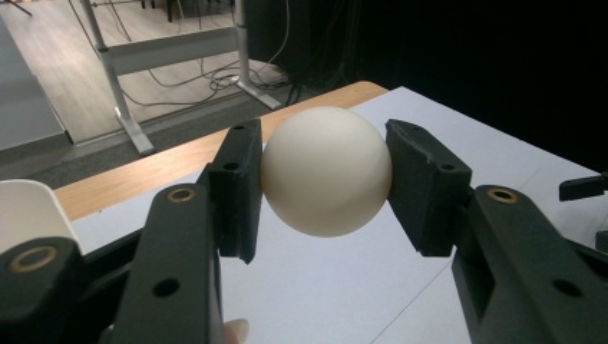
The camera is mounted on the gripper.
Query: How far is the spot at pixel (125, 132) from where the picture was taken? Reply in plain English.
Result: I'd say 1.767 m.
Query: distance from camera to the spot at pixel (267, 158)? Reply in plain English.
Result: Depth: 0.106 m.
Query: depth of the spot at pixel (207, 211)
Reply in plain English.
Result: The camera is 0.071 m from the spot at pixel (207, 211).
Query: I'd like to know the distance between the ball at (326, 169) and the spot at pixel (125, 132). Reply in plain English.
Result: Around 1.972 m.
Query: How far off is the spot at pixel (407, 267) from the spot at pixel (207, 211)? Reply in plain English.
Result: Just about 0.305 m.
